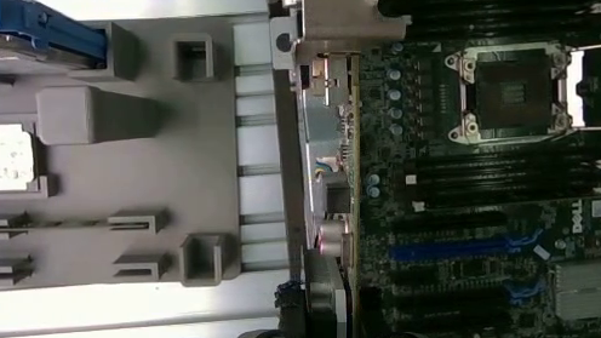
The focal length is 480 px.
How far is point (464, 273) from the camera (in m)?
0.376
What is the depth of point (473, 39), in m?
0.357
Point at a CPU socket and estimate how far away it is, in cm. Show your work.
Pixel: (513, 84)
Edge pixels: (461, 95), (565, 90)
Apparent size = sqrt((565 - 461)**2 + (95 - 90)**2) = 104 px
Physical size ~ 7.9 cm
Distance from the camera = focal length * physical size / apparent size = 480 * 7.9 / 104 = 36.5 cm
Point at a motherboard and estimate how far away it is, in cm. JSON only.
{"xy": [520, 164], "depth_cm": 36.6}
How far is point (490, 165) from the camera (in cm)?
36.5
